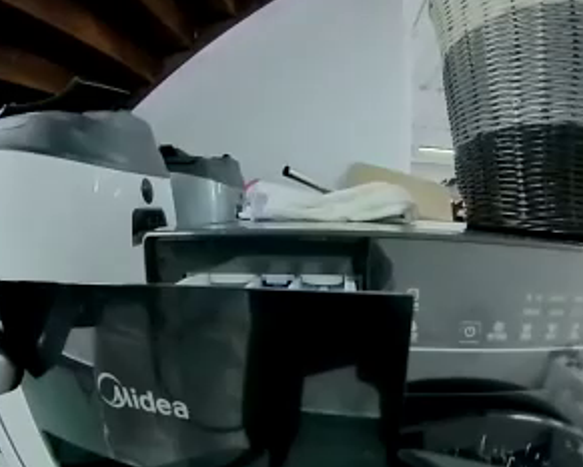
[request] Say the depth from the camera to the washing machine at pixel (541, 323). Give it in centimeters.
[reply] 19.7 cm
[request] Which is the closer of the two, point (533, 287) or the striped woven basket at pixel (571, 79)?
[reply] point (533, 287)
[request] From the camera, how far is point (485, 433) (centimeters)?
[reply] 18.5 cm
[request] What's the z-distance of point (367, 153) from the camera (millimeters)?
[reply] 1671 mm
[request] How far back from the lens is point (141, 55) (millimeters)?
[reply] 1495 mm
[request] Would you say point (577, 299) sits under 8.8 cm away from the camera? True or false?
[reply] false
